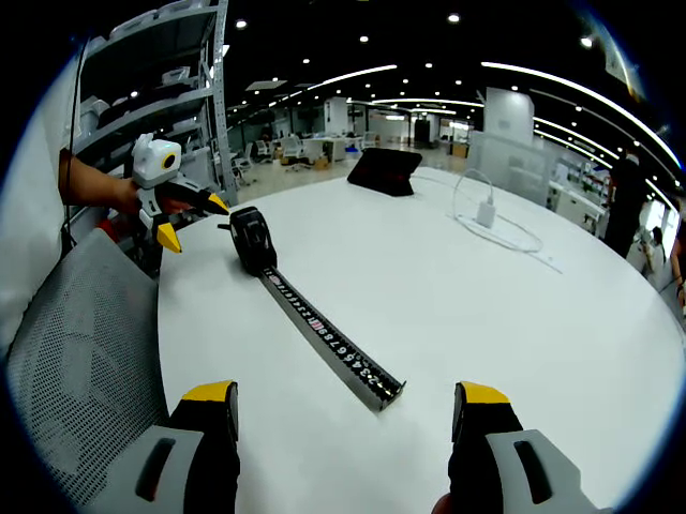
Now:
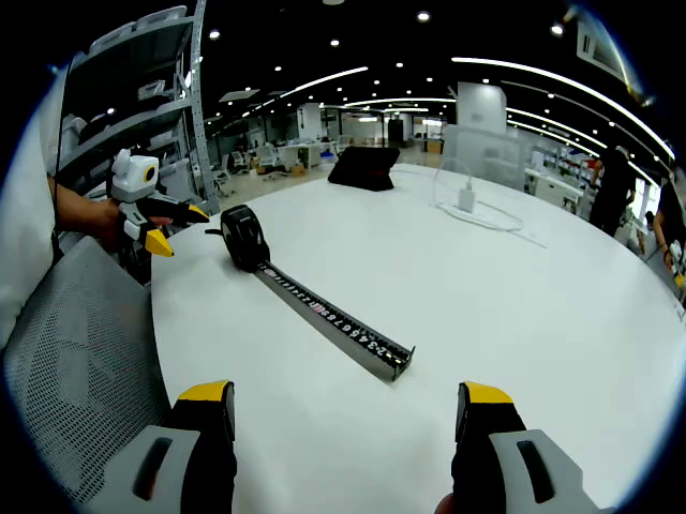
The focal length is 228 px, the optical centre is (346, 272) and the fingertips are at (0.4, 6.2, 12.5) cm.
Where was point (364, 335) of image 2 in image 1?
[359, 361]
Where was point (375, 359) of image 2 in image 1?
[365, 388]
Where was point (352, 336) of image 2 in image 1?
[345, 360]
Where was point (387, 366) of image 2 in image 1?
[375, 397]
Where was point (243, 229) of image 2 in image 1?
[250, 233]
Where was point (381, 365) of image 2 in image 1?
[370, 395]
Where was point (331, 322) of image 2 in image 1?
[327, 343]
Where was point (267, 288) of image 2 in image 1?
[270, 296]
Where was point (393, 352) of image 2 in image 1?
[384, 383]
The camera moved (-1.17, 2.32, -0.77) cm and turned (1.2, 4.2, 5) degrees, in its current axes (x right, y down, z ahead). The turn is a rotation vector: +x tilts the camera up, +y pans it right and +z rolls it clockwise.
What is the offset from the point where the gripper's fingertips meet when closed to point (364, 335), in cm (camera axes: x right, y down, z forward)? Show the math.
Same point in image 1: (359, 361)
Lens distortion: small
Corrected for the turn = (359, 361) rotated by (-1.2, -4.2, -5) degrees = (350, 366)
Shift in y = 366 - 335 = 31 px
Pixels from centre = 366 - 272 = 94 px
Depth = (focal length × move down - pixels from centre × move ahead) / shift = (228 × 2.32 - 94 × (-0.77)) / 31 = (528.96 - (-72.38)) / 31 = 601.34 / 31 = 19.4 cm
Right of the camera ≈ 1.7 cm
Down from the camera ≈ 5.6 cm
From the fingertips = (right, down, depth) - fingertips = (1.7, 5.6, 19.4) - (0.4, 6.2, 12.5) = (1.3, -0.6, 6.9) cm
Between the fingers? no
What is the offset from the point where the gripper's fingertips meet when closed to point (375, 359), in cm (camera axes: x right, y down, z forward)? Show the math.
Same point in image 1: (365, 388)
Lens distortion: too large to triangulate
Depth by eye ≈ 16.9 cm
Right of the camera ≈ 2.3 cm
Down from the camera ≈ 6.9 cm
From the fingertips = (right, down, depth) - fingertips = (2.3, 6.9, 16.9) - (0.4, 6.2, 12.5) = (1.9, 0.7, 4.4) cm
Between the fingers? no
